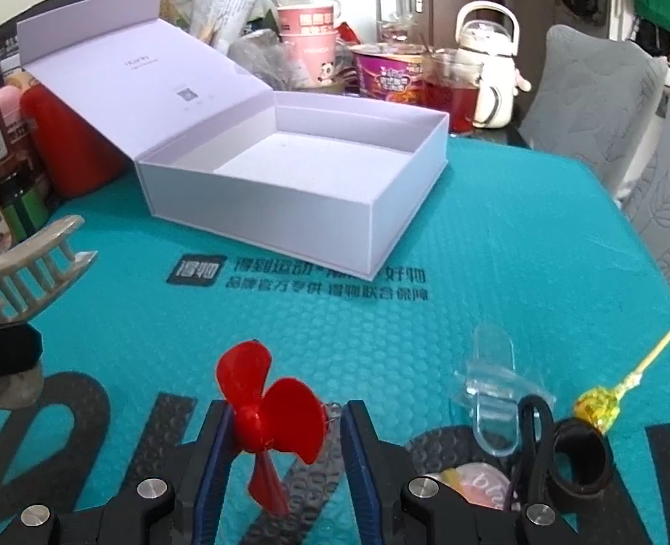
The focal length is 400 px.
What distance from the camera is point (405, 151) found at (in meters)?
0.427

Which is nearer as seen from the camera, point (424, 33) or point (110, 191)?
point (110, 191)

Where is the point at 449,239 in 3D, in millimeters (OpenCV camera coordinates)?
(90, -27, 306)

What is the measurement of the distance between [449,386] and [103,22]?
538 millimetres

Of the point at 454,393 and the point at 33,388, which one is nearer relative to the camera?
the point at 33,388

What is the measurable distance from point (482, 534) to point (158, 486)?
0.068 metres

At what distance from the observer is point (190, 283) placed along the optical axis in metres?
0.268

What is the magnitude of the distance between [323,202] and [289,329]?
8.2 centimetres

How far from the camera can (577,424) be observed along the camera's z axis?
0.151 metres

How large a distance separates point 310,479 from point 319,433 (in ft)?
0.283

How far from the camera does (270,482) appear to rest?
0.111 m

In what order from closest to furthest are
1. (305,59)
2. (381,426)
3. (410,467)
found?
(410,467) → (381,426) → (305,59)

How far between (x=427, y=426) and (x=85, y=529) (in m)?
0.161

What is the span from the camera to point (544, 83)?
802 mm

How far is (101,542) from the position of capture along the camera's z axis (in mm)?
49

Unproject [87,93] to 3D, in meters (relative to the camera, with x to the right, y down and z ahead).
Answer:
(-0.244, -0.191, 0.321)

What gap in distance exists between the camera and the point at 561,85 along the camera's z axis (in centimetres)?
73.7

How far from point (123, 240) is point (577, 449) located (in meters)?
0.364

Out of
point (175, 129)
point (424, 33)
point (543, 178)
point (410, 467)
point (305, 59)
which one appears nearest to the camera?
point (410, 467)

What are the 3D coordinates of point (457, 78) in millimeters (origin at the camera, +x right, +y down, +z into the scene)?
(160, -246, 447)

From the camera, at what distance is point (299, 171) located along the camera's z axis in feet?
1.288

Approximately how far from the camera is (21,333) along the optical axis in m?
0.108

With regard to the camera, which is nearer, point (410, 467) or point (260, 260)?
point (410, 467)
